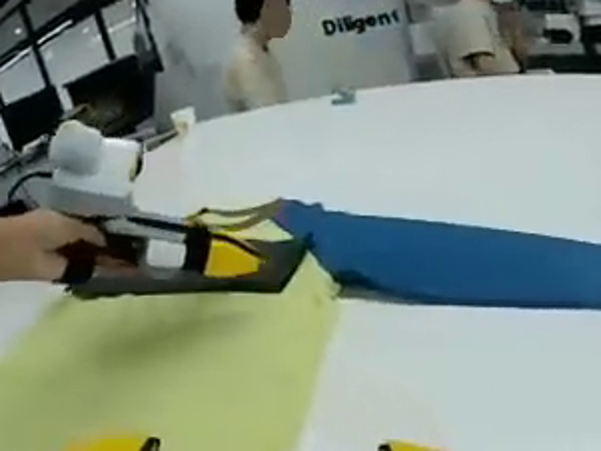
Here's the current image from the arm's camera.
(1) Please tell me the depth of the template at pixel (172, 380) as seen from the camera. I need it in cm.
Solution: 31.3
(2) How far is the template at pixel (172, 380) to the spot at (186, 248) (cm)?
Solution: 10.8
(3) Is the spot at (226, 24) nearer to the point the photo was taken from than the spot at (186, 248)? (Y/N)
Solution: N
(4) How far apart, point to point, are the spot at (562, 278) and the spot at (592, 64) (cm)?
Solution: 208.8
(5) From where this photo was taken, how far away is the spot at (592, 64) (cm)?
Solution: 168.4
